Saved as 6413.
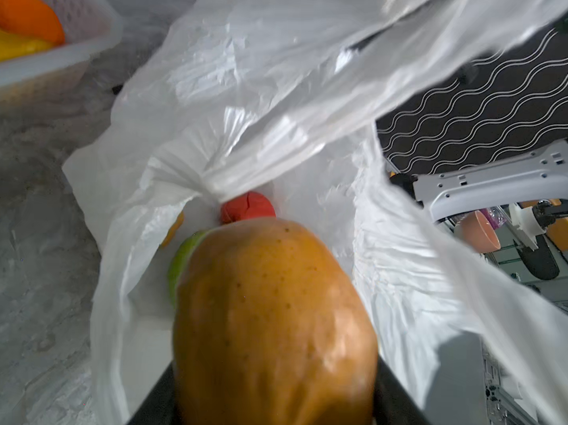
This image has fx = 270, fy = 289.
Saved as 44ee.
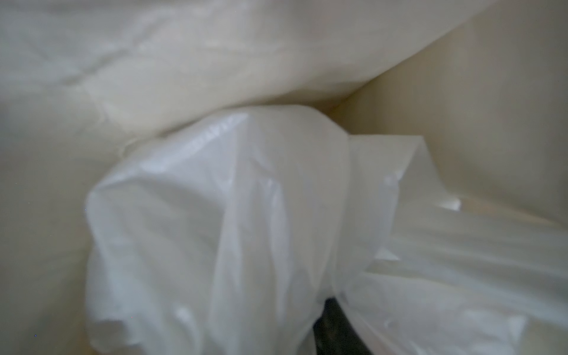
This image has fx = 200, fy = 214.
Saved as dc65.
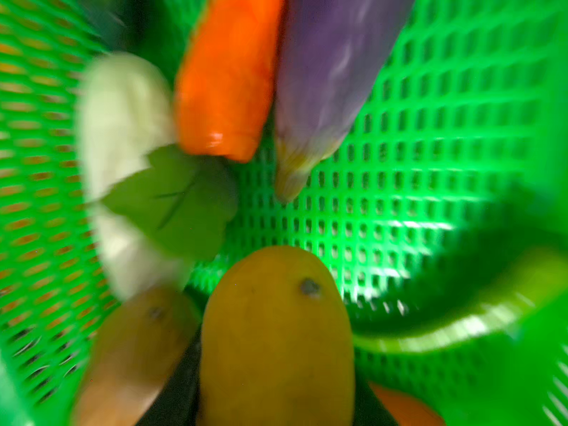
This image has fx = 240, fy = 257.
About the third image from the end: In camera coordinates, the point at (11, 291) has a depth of 0.24m.
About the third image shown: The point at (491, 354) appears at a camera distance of 0.12m.
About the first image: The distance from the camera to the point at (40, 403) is 0.23m.
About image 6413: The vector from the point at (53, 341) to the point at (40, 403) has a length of 0.04m.
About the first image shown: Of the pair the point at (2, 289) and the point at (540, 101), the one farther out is the point at (540, 101).
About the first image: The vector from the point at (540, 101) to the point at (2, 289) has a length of 0.86m.
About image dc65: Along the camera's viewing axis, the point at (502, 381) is 0.12m out.
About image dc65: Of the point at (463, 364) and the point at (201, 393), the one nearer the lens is the point at (201, 393).
